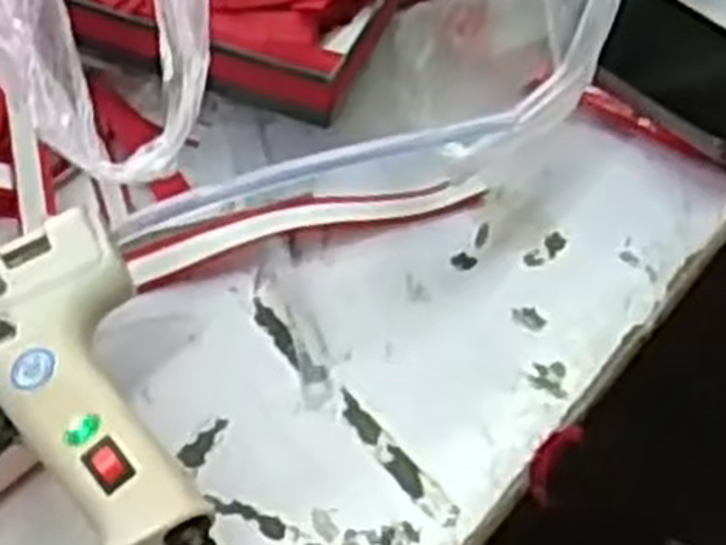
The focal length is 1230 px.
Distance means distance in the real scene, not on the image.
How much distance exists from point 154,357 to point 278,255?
6.4 centimetres

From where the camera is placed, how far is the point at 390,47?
500mm

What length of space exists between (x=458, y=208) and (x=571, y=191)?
0.048 metres

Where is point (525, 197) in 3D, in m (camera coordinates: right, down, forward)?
(0.063, -0.031, 0.509)

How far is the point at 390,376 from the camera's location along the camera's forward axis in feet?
1.488

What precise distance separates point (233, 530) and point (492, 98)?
0.198 m

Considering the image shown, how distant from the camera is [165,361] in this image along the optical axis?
445 millimetres

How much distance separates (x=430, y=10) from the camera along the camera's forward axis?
51.3 cm

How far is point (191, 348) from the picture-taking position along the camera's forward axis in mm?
450

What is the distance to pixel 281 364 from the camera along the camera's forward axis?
45.0cm

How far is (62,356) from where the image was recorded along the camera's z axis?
14.58 inches

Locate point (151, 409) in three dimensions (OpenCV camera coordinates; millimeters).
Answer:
(-76, 48, 432)

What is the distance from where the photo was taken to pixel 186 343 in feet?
1.476

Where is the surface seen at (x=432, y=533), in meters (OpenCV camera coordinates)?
(0.021, 0.085, 0.419)

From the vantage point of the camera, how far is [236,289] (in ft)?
1.528
